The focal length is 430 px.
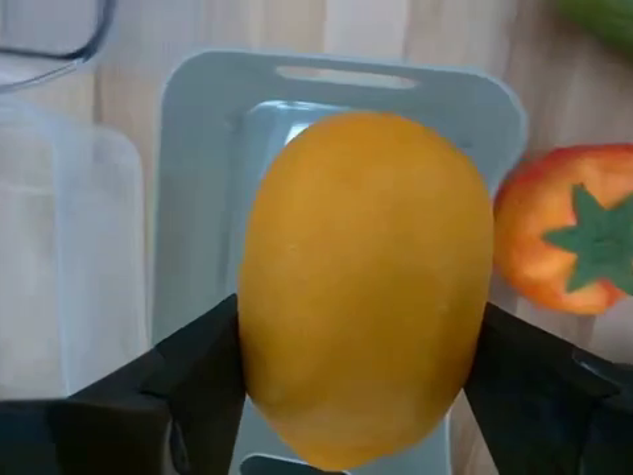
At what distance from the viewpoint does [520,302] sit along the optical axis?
0.787 ft

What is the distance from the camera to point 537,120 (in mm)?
224

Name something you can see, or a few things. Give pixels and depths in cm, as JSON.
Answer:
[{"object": "yellow lemon", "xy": [358, 285], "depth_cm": 7.8}]

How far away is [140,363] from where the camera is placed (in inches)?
2.72

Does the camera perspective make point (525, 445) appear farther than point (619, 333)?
No

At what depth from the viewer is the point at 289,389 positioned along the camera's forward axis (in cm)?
8.4

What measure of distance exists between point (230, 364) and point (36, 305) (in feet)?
0.859

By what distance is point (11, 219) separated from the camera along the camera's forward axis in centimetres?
27.2

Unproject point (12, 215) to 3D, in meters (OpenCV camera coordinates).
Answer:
(-0.196, -0.014, 0.271)

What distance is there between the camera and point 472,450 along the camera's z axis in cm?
25.9

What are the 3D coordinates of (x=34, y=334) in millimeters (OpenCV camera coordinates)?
(-190, 66, 284)

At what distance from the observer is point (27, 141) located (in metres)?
0.262

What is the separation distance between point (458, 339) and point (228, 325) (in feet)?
0.150

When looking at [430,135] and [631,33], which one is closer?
[430,135]

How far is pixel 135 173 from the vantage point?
0.840ft

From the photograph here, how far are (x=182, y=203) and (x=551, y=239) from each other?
0.528 feet

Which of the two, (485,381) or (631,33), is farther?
(631,33)

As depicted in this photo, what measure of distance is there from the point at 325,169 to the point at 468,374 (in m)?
0.054
